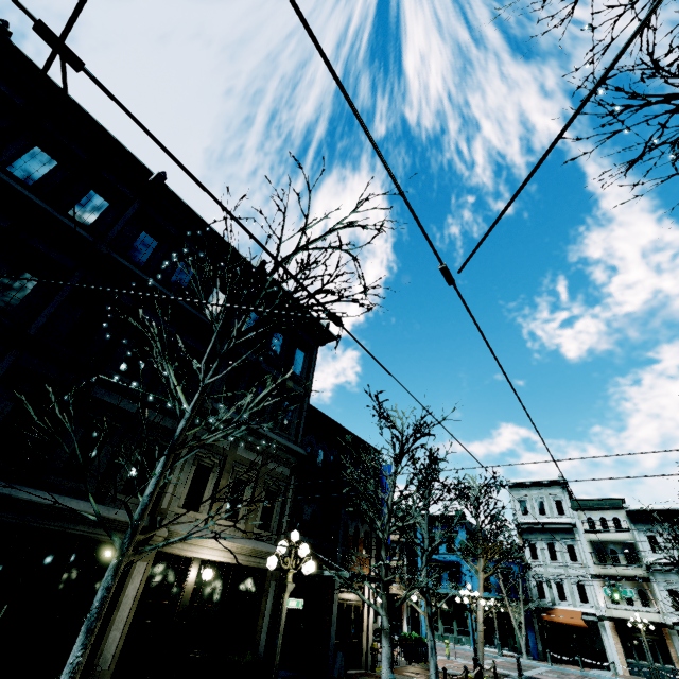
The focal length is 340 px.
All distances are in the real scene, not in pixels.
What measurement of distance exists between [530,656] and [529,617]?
262 cm

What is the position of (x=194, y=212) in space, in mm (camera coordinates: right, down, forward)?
(-5762, -5044, 13508)

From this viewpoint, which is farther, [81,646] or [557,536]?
[557,536]

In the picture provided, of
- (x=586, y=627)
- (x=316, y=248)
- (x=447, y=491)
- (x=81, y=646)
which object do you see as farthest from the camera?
(x=586, y=627)

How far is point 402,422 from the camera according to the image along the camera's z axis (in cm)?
1519

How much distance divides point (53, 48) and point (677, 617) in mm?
42532

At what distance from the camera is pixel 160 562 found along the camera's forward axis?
9.45m

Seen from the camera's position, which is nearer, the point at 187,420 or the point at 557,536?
the point at 187,420

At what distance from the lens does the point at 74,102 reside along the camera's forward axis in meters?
10.7

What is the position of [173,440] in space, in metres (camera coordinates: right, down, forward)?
(-3.49, 2.13, 7.14)

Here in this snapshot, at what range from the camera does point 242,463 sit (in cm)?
1241

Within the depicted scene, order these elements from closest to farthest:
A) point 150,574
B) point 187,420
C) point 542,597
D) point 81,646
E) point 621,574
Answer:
point 81,646, point 187,420, point 150,574, point 621,574, point 542,597

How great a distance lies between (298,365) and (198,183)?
14513mm

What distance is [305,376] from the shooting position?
17.1m

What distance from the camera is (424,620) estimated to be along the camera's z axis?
112 ft

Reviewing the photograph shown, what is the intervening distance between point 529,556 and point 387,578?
99.1 feet

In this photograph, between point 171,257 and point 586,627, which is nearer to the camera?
point 171,257

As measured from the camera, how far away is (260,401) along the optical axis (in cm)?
1419

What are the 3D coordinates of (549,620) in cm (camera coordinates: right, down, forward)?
(1740, 2330, 2819)

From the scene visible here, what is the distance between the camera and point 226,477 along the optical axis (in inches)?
459

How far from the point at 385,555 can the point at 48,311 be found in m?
12.6

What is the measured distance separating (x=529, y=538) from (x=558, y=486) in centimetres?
586

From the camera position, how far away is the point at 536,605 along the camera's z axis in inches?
1088
